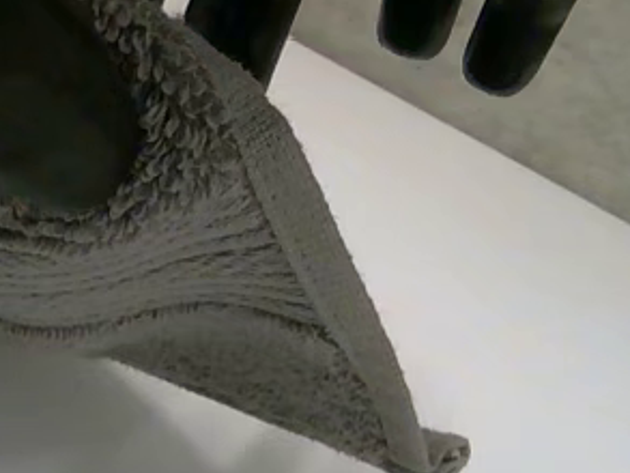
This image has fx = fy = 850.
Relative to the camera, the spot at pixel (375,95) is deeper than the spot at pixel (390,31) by 44.6 cm.
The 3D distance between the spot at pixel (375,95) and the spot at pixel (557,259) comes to 18.4 cm.
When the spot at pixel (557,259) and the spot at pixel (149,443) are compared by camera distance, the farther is the spot at pixel (557,259).
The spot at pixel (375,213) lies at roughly 52.0 cm from the camera.
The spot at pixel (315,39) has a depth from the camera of 68.9 cm.
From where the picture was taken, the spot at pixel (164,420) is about 33.6 cm away.
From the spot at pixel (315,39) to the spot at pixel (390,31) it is 49.4 cm.
